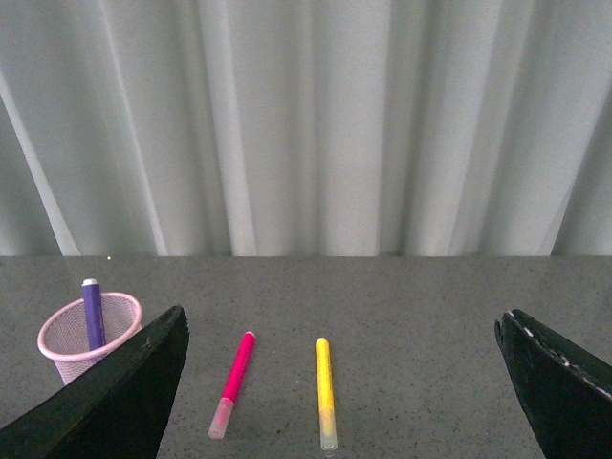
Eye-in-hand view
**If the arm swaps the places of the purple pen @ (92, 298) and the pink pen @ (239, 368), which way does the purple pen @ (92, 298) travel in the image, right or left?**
Right

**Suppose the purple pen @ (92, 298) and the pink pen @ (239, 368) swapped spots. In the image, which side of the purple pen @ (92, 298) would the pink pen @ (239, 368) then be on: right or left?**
Left

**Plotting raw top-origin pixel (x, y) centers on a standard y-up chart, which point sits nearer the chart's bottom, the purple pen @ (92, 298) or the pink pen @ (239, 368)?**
The purple pen

